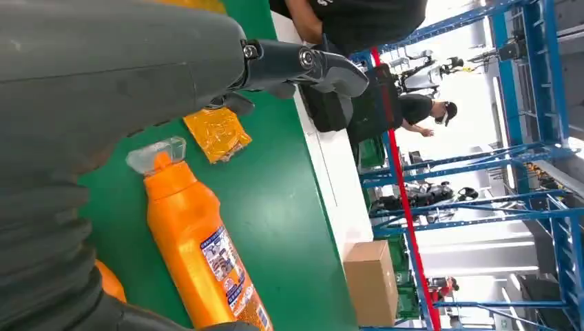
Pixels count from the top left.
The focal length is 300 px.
Input: Let me know the depth of point x=328, y=25. Reply in plain English.
Output: The camera is 0.896 meters from point x=328, y=25.
Input: Let me know the depth of point x=349, y=47. Reply in plain English.
Output: The camera is 0.925 meters from point x=349, y=47.
Input: Let me know the depth of point x=152, y=304. Reply in plain English.
Output: The camera is 0.301 meters from point x=152, y=304.
Input: Let me know the depth of point x=186, y=251. Reply in plain English.
Output: The camera is 0.310 meters from point x=186, y=251.
